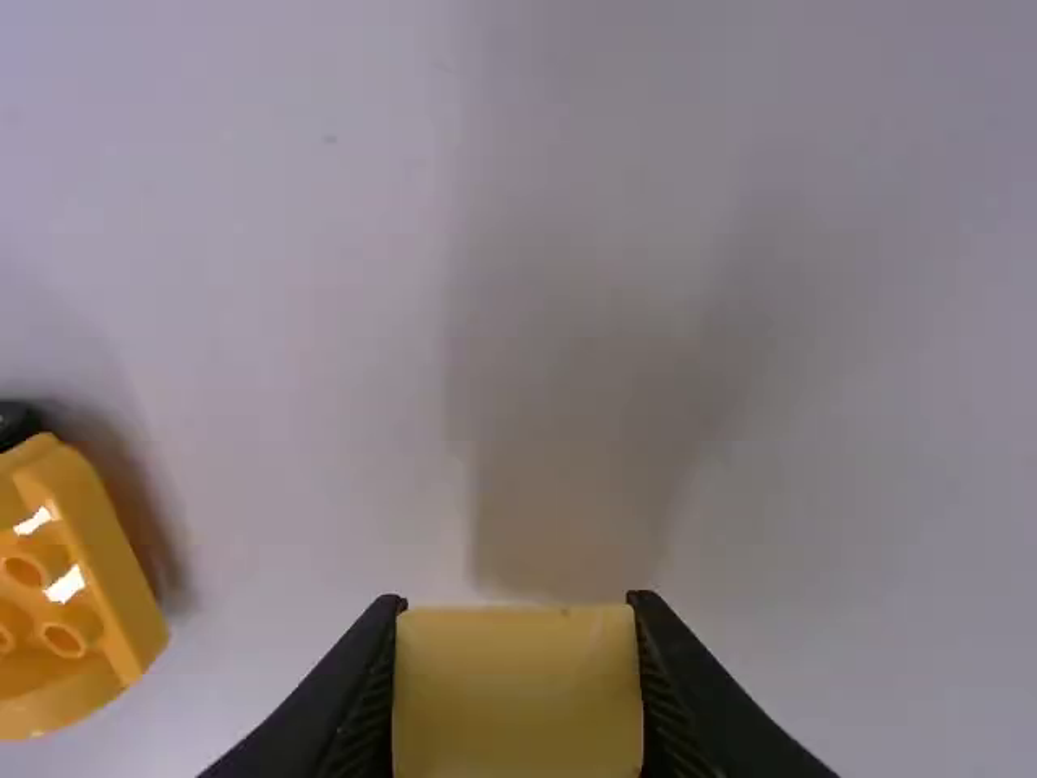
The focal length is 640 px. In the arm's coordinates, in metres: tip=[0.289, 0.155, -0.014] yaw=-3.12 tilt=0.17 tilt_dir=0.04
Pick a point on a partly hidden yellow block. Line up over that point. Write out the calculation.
Partly hidden yellow block: pixel (516, 697)
Spot straight below the gripper: (525, 629)
Gap right in the image ~ 0.002 m
Gap up in the image ~ 0.005 m (as if seen from straight overhead; perspective puts the point's pixel below the landing spot)
Image right, in the arm's axes = (cos(yaw), sin(yaw)) = (cos(-3.12), sin(-3.12)) = (-1.000, -0.022)
Image up, in the arm's axes = (-sin(yaw), cos(yaw)) = (0.022, -1.000)
Move = gap right * image right + gap up * image up = 0.002 * (-1.000, -0.022) + 0.005 * (0.022, -1.000) = (-0.002, -0.005) m
Goal = tip + move = (0.289, 0.155) + (-0.002, -0.005) = (0.287, 0.150) m
Distance to move = sqrt((-0.002)**2 + (-0.005)**2) = 0.005 m
Lined up already (within 0.02 m)? 0.005 < 0.02, so yes
